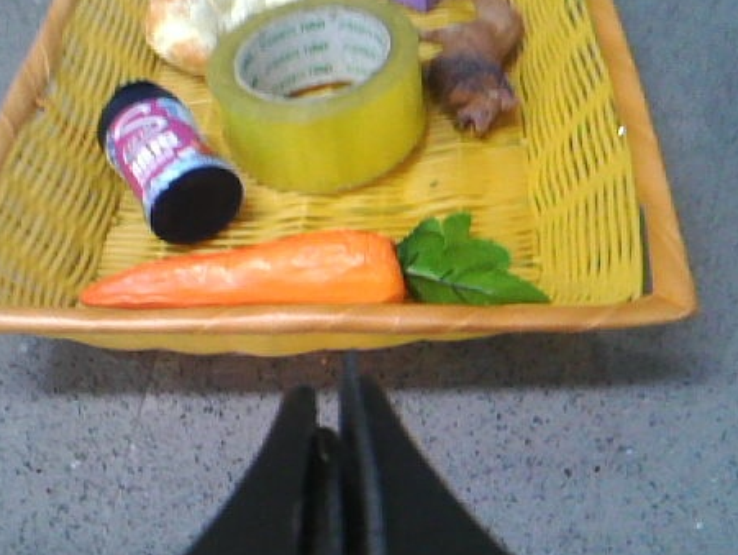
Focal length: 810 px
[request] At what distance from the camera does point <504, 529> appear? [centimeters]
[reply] about 31.1 cm
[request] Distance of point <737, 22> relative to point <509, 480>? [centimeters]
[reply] about 35.2 cm
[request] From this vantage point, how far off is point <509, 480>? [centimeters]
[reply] about 32.3 cm
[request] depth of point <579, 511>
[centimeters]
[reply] about 31.5 cm
